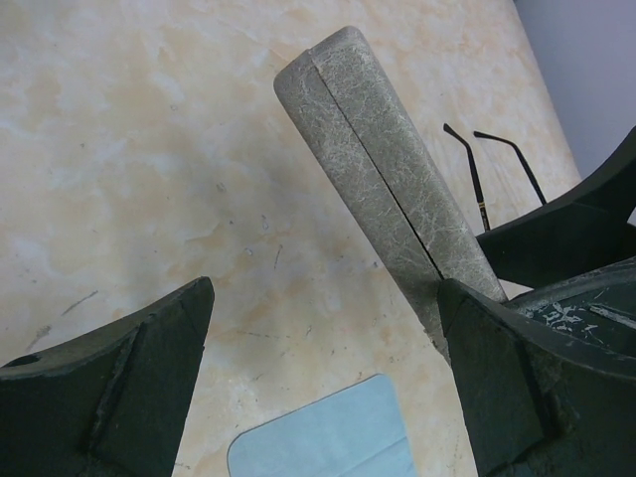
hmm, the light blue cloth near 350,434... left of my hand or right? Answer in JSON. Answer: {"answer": "right"}
